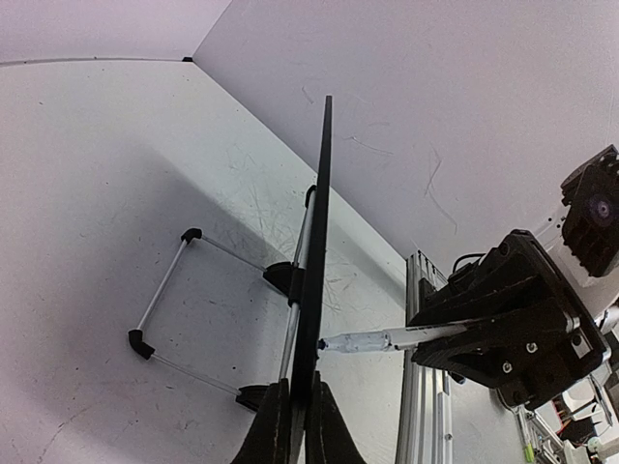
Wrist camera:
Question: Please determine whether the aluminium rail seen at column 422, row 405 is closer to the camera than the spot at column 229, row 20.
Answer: Yep.

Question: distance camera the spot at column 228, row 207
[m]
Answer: Somewhere near 0.430 metres.

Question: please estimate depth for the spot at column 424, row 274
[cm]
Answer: It's roughly 70.3 centimetres from the lens.

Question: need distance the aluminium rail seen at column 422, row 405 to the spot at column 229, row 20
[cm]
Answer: Just about 86.8 centimetres.

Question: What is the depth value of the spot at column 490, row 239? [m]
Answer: Roughly 0.691 metres from the viewpoint.

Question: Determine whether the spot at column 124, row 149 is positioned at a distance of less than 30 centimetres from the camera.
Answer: Nope.

